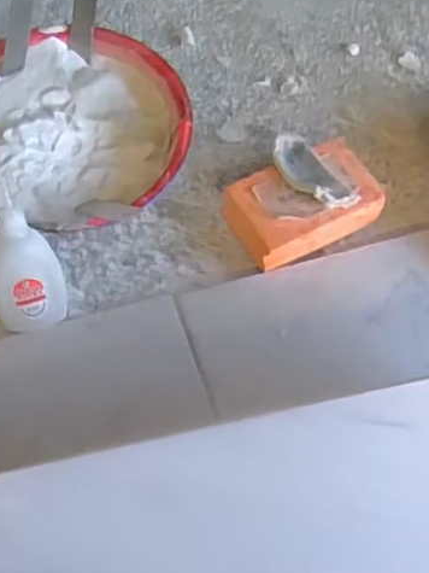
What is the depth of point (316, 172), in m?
0.468
